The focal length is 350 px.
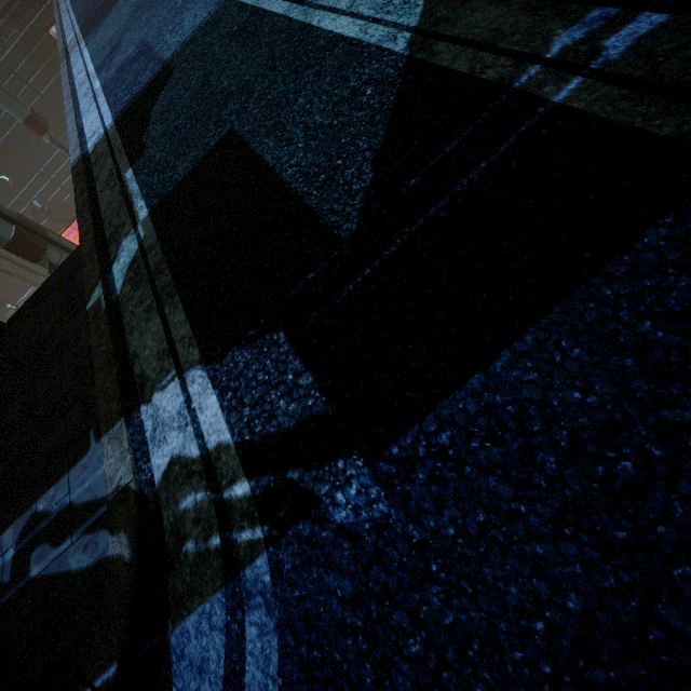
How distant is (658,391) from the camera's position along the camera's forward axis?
51.7 inches

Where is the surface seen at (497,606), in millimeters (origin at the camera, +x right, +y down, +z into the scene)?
(571, 981, 1300)

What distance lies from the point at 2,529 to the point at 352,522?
336 cm

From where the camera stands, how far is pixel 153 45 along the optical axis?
661 centimetres

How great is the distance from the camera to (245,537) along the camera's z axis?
74.4 inches

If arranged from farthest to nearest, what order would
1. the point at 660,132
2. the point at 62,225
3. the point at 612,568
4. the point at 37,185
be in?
the point at 62,225 > the point at 37,185 > the point at 660,132 > the point at 612,568

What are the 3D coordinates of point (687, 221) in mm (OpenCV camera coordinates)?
(1458, -528, 1475)

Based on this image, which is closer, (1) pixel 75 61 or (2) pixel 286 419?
(2) pixel 286 419

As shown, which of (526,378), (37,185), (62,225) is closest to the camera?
(526,378)

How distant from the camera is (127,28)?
27.3 ft

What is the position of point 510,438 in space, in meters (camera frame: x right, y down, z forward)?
(0.71, 0.40, 1.48)

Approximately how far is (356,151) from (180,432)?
2451 millimetres

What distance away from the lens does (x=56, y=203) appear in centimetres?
3594

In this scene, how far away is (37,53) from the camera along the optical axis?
94.1 ft

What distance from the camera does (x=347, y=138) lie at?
109 inches

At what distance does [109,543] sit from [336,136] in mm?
3442

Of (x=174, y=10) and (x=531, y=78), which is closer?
(x=531, y=78)

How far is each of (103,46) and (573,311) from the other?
1281 cm

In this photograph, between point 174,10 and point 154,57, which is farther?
point 174,10

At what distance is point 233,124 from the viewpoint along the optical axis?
3.80 meters

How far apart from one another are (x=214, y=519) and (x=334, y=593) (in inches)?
33.5

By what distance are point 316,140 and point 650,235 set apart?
2.49 m

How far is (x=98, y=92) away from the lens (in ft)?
23.9
